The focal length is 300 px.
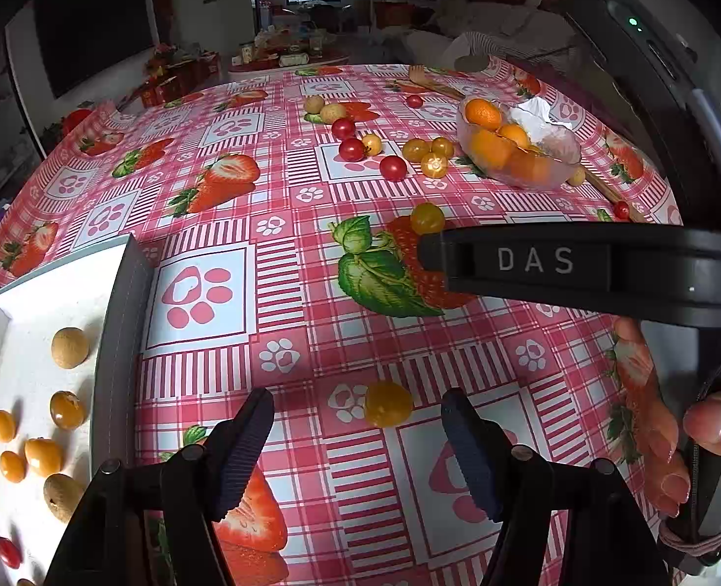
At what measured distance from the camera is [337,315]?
15.4 centimetres

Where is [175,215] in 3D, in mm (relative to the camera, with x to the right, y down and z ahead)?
(-147, -65, 205)

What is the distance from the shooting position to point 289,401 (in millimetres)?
127

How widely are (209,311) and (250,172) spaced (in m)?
0.139

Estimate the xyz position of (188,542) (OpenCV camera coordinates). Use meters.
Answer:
(-0.032, 0.046, 0.035)

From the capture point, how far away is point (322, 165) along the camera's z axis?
237 millimetres

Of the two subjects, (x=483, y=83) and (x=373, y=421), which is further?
(x=483, y=83)

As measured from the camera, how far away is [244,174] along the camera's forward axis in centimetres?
23.2

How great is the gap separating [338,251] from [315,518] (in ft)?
0.466

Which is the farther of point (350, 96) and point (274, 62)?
point (274, 62)

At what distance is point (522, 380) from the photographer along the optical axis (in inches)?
5.27

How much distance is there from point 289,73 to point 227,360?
0.535 m

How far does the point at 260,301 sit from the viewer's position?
0.519 ft

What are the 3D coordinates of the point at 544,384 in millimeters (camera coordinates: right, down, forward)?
(96, 46, 132)

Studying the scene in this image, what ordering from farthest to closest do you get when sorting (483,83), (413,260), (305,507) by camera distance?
(483,83) → (413,260) → (305,507)

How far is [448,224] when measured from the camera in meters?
0.196

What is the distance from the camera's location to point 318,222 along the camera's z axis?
195 mm

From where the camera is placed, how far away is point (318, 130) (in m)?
0.283

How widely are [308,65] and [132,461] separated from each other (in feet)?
5.652

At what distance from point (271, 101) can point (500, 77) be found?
0.446 m

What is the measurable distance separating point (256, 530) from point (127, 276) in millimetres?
145

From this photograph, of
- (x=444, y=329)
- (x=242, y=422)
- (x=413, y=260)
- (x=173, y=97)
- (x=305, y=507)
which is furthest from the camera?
(x=173, y=97)

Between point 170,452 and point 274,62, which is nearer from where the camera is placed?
point 170,452
